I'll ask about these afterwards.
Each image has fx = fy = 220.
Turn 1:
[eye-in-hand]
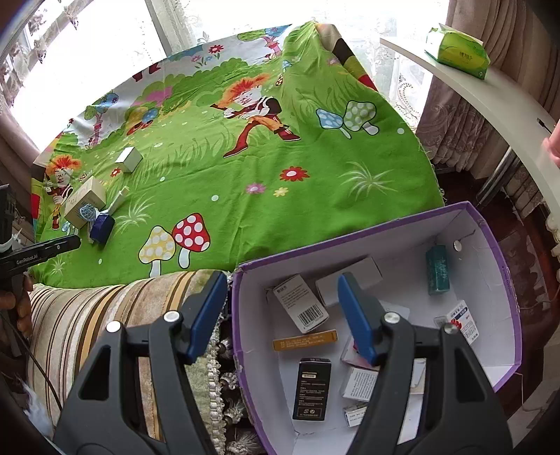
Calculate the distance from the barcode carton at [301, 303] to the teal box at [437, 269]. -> 20.1 cm
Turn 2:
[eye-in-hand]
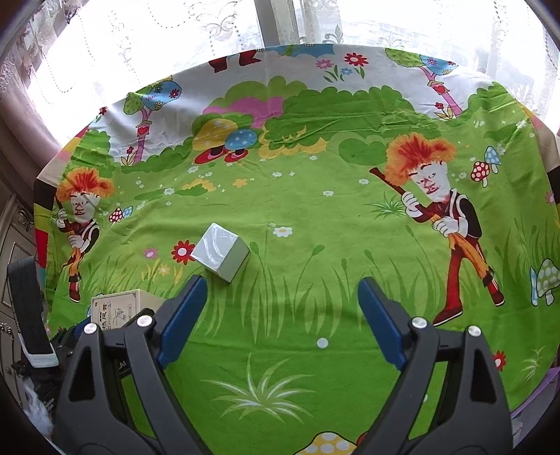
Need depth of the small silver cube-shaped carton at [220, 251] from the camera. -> 20.1 cm
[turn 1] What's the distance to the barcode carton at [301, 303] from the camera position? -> 24.7 cm
